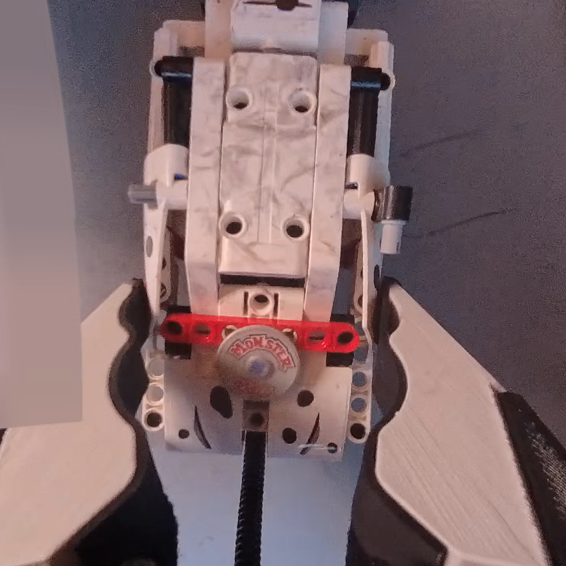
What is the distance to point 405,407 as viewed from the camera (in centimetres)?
8.7

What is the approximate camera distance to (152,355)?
12.6cm

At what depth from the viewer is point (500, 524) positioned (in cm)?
6.4

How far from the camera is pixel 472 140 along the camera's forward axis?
21.0cm

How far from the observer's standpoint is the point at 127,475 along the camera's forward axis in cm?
6.9

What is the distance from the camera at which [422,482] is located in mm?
70

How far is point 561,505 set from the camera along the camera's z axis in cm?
6.7

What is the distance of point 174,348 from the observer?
12.6cm

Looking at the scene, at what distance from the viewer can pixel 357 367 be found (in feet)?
0.434

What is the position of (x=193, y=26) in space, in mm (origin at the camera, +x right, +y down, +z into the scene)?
(-28, -75, 144)
